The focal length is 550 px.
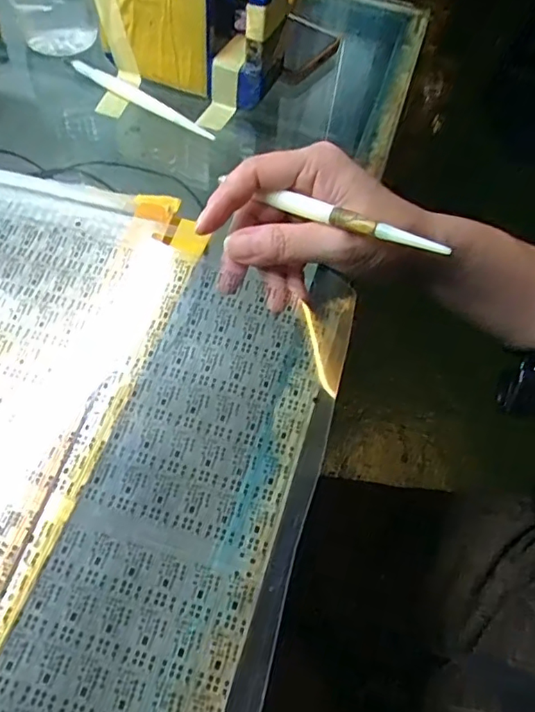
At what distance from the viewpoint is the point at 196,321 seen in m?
0.280

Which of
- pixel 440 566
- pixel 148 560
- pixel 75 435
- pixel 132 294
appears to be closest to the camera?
pixel 148 560

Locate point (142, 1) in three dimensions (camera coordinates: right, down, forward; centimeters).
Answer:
(-8.6, -24.5, 38.0)

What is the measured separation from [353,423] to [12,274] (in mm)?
970

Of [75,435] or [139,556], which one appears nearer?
[139,556]

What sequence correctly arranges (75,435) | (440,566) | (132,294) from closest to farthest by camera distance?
1. (75,435)
2. (132,294)
3. (440,566)

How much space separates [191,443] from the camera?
25.6 cm

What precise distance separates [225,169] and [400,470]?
873 mm

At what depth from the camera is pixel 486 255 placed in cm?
32.1

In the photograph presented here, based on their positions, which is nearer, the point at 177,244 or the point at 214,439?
the point at 214,439

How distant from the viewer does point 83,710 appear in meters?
0.202

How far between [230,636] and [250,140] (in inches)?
13.94

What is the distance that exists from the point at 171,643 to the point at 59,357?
14.2cm

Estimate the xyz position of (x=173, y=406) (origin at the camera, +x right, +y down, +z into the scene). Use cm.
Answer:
(-4.5, 2.4, 26.3)

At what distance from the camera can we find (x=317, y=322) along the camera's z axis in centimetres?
28.3

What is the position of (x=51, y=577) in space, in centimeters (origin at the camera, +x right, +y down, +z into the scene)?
(-8.8, 9.0, 22.4)

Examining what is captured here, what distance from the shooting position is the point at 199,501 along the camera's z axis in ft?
0.800

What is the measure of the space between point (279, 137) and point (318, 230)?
50.1cm

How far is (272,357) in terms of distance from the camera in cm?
27.2

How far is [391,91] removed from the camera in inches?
17.58

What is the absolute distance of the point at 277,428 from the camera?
0.847 ft

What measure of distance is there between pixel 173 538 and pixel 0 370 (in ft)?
0.393

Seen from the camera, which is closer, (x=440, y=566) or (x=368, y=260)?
(x=368, y=260)
